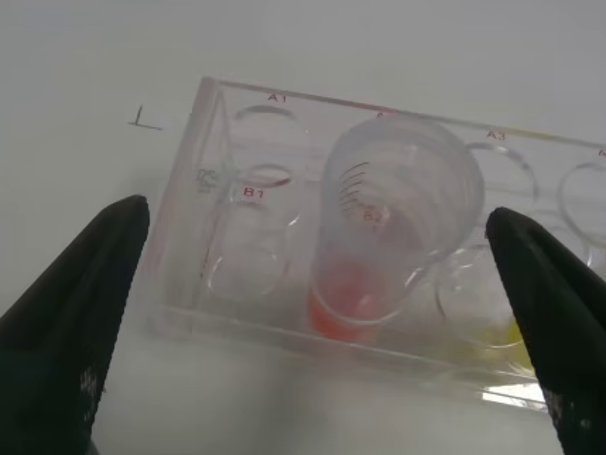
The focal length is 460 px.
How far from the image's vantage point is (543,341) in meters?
0.09

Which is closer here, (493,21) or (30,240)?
(30,240)

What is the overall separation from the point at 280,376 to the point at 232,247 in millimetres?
60

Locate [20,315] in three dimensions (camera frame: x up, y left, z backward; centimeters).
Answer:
(-1.5, 4.8, -7.4)

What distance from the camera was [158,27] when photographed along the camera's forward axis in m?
0.26

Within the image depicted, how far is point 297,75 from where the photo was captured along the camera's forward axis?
250 mm

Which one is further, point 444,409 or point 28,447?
point 444,409

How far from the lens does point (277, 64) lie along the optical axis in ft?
0.83

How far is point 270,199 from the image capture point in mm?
215

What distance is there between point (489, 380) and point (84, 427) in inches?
6.45

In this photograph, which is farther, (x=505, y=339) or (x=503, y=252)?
(x=505, y=339)

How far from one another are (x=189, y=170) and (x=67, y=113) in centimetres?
7.5

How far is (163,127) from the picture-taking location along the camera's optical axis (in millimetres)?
232

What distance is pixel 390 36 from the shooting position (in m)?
0.27

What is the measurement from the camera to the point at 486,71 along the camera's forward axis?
0.849 ft

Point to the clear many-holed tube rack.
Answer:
(256, 246)

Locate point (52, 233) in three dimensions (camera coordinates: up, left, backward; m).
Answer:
(-0.003, 0.116, -0.206)

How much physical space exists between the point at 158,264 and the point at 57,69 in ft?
0.43
